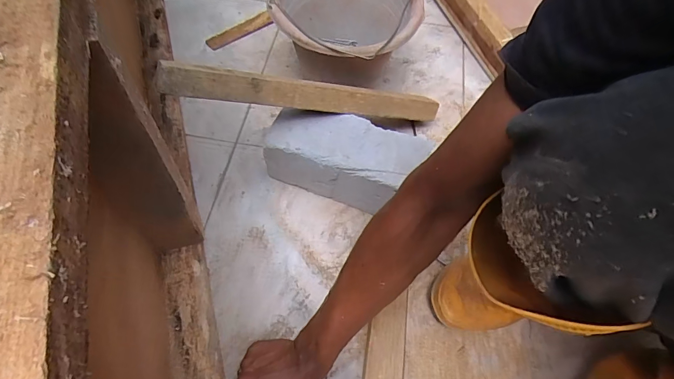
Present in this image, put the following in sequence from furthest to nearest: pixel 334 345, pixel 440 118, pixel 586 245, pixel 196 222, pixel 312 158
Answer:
pixel 440 118 > pixel 312 158 > pixel 196 222 > pixel 334 345 > pixel 586 245

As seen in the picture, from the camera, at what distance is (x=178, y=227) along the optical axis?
0.46 m

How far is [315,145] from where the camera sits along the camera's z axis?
1.757 feet

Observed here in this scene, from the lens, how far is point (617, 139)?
0.17 metres

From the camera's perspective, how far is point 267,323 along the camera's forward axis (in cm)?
51.3

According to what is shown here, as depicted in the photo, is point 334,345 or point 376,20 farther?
point 376,20

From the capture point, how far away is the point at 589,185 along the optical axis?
17.0cm

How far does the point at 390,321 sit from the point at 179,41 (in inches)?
26.39

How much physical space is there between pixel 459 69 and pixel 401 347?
56.0 centimetres

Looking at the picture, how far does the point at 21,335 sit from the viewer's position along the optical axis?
4.81 inches

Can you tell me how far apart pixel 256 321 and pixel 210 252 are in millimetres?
125

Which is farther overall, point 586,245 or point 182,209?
point 182,209

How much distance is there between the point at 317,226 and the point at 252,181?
13.7 centimetres

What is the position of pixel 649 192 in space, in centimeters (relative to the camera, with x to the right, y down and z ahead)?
(13.1, 0.1, 15.6)

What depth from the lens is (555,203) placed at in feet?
0.60

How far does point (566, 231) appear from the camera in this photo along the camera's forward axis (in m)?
0.18

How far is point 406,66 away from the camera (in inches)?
29.91

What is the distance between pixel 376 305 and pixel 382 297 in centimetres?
1.3

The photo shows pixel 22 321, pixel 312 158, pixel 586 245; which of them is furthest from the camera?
pixel 312 158

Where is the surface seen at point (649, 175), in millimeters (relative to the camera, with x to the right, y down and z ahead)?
(131, -6, 156)

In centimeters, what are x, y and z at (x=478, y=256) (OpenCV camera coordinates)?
(15.0, 7.1, 39.4)

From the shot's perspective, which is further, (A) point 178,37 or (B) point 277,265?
(A) point 178,37

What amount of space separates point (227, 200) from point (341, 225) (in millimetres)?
188
